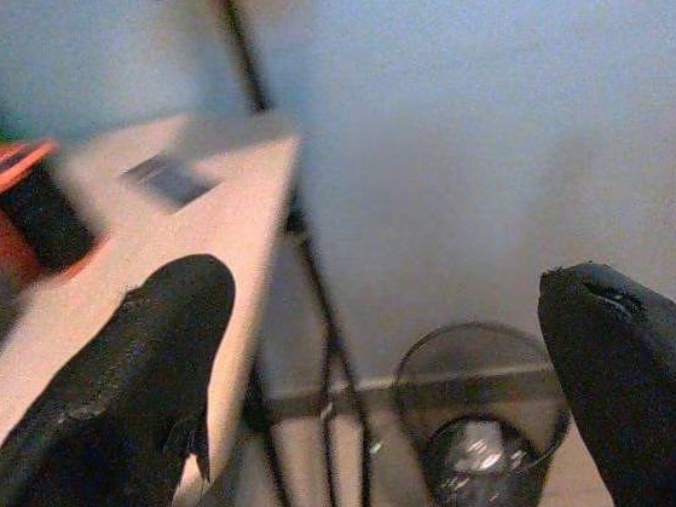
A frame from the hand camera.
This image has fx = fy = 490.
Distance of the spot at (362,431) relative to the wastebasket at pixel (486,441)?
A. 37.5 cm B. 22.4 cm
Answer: B
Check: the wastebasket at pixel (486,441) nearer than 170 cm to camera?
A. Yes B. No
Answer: A
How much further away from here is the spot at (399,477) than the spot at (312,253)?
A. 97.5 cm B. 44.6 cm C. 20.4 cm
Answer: C
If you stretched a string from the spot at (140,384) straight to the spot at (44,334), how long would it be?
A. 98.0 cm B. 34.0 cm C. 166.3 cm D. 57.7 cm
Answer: B
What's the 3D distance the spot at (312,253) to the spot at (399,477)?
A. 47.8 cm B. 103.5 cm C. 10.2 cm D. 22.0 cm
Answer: A
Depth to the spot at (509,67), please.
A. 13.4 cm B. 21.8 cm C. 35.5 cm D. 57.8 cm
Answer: D
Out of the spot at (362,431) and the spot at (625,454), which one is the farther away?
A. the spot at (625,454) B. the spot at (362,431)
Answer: B
